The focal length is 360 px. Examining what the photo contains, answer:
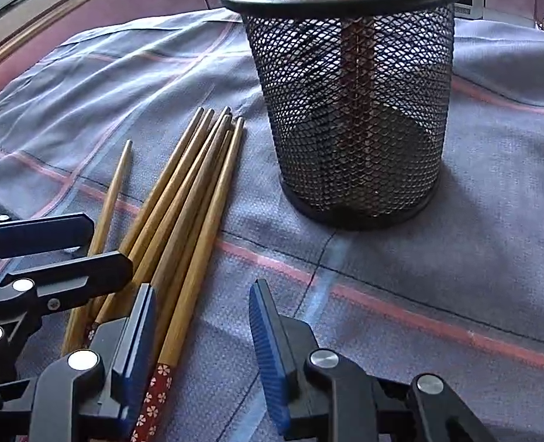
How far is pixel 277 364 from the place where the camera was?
8.3 centimetres

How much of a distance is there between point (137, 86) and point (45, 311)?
8.42 inches

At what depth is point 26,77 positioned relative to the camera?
0.354m

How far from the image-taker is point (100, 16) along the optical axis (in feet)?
2.092

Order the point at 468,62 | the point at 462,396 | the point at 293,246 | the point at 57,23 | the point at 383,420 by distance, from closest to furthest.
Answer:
the point at 383,420, the point at 462,396, the point at 293,246, the point at 468,62, the point at 57,23

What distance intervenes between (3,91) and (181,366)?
43.9 cm

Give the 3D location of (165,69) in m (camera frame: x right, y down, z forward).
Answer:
(-0.088, -0.132, 0.281)

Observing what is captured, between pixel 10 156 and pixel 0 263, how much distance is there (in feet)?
0.396

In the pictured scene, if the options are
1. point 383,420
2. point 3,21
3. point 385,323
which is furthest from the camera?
point 3,21

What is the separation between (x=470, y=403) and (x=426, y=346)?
0.028 m

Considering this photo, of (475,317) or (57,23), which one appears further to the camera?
(57,23)

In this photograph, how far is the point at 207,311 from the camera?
0.141 meters

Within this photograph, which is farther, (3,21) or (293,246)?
(3,21)

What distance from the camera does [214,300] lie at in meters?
0.144

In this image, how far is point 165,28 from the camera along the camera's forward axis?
330 millimetres

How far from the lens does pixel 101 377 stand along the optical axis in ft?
0.233

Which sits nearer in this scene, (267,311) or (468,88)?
(267,311)

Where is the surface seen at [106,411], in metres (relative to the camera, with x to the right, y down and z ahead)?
(-0.033, 0.042, 0.063)

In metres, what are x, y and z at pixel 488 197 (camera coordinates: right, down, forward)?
(0.104, -0.010, 0.149)

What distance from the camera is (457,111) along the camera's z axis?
0.605ft

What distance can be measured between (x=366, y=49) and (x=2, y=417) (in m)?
0.130

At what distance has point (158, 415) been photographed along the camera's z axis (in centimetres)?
11.4
